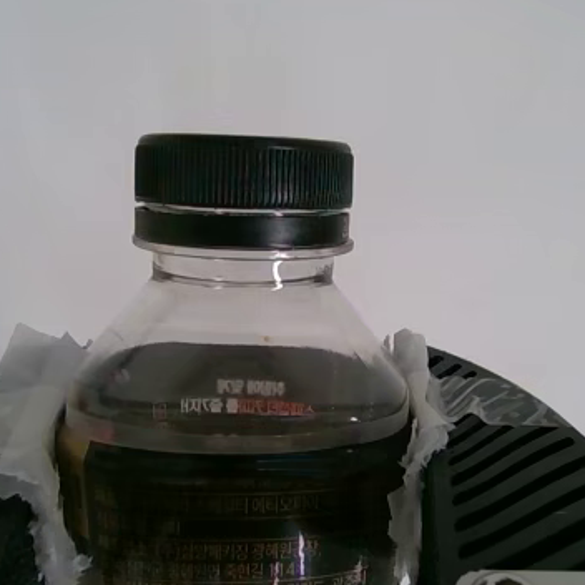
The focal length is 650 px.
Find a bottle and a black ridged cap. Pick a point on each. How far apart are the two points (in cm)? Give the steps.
Bottle: pixel (235, 436), depth ≈ 9.0 cm
Black ridged cap: pixel (186, 170), depth ≈ 9.7 cm
Gap across the image ≈ 3.9 cm
Depth gap = 9.7 - 9.0 = 0.7 cm
Total distance = √(gap across the image² + depth gap²) = √(3.9² + 0.7²) = 4.0 cm
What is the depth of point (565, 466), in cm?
9.0
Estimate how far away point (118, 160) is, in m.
0.484
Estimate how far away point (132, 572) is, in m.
0.093
